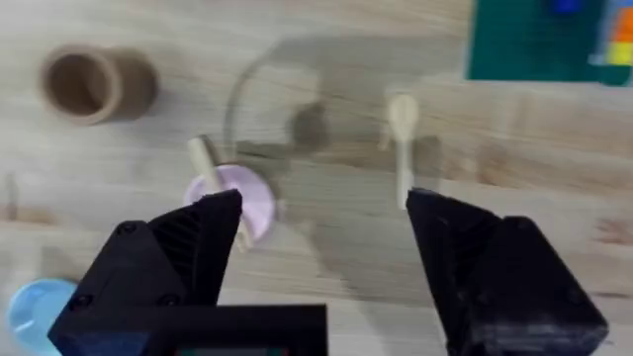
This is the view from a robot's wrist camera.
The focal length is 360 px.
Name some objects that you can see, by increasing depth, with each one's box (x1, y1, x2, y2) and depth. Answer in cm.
- brown cup: [41, 45, 157, 126]; 29.0 cm
- beige wooden stick: [187, 136, 252, 252]; 31.7 cm
- green board: [468, 0, 604, 82]; 32.7 cm
- beige wooden stick: [387, 94, 419, 210]; 33.2 cm
- pink round plate: [184, 164, 275, 241]; 33.5 cm
- light blue bowl: [6, 279, 76, 356]; 34.5 cm

